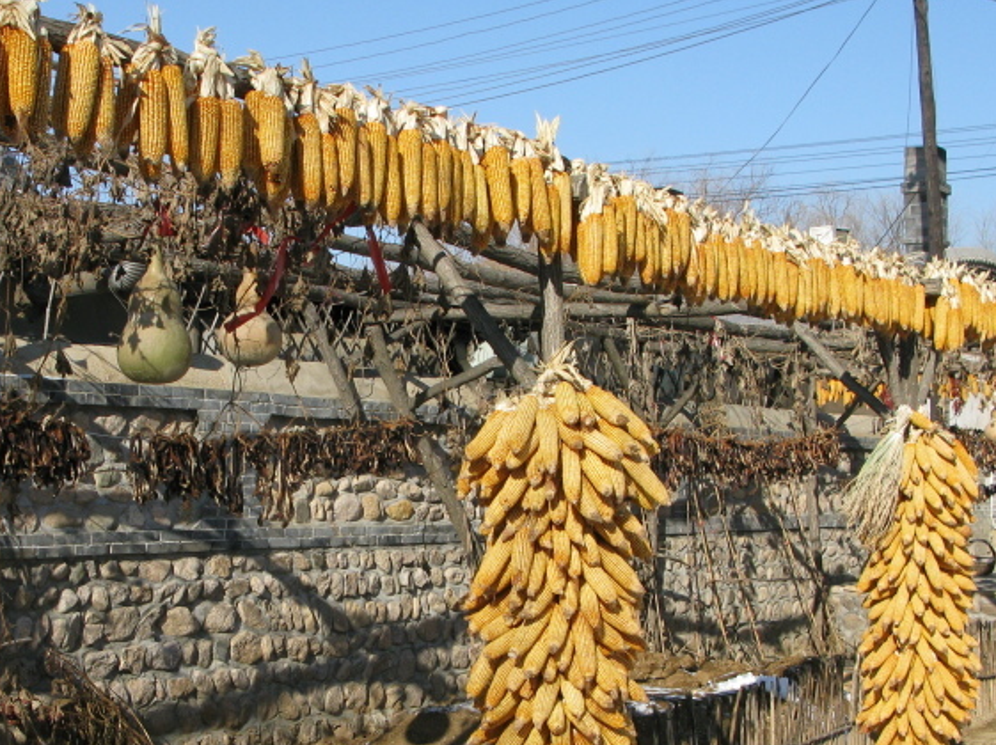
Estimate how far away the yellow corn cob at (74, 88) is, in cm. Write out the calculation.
Edges: (90, 38), (77, 152)
Real size ≈ 38.7 cm
Size in pixels = √((90 − 77)² + (152 − 38)²) = 115 px
Focal length ≈ 1390 px
Depth = focal length × real size ÷ size in pixels = 1390 × 38.7 ÷ 115 = 467.8 cm
